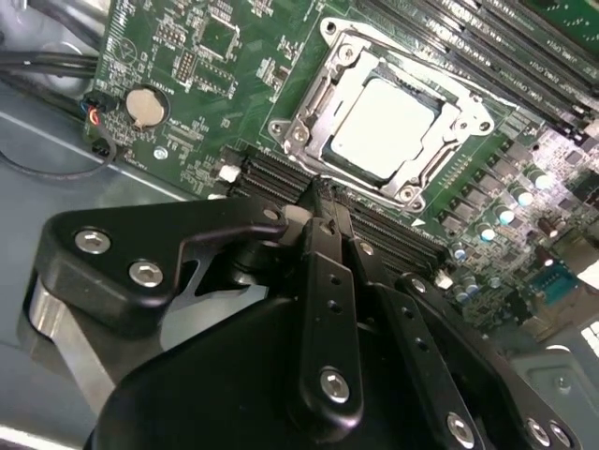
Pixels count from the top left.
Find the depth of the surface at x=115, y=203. 194 millimetres.
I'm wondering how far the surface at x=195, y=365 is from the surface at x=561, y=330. 248 millimetres.
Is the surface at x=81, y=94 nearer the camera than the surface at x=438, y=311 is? No.
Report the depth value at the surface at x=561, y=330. 227 millimetres.
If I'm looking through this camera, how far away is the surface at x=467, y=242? 233 millimetres.
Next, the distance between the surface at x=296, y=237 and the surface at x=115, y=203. 123 millimetres.
